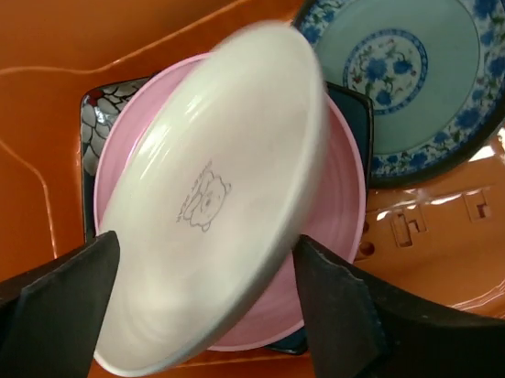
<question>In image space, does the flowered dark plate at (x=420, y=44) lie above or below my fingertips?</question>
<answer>above</answer>
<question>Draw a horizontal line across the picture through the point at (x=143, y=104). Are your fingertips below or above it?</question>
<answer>below</answer>
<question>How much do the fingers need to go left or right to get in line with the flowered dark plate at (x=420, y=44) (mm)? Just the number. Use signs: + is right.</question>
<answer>+127</answer>
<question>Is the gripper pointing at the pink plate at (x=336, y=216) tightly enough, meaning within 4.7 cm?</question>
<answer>no</answer>
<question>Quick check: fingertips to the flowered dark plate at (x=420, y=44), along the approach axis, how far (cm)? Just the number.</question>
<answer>13.1</answer>
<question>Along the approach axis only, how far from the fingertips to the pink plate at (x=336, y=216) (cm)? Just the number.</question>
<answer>4.6</answer>
